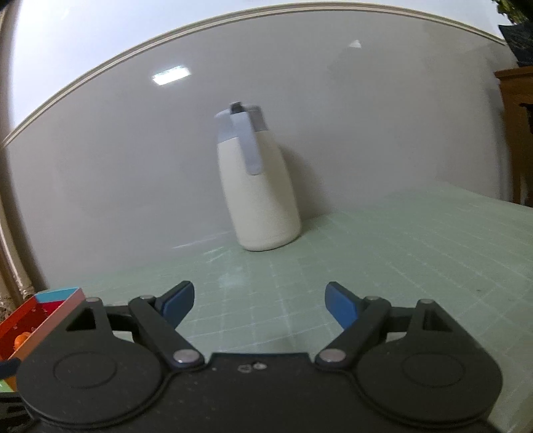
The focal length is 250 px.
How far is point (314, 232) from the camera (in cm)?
46.1
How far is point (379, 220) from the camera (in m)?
0.426
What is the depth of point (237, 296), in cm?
31.8
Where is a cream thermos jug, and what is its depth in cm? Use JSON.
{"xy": [269, 205], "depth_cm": 41.7}
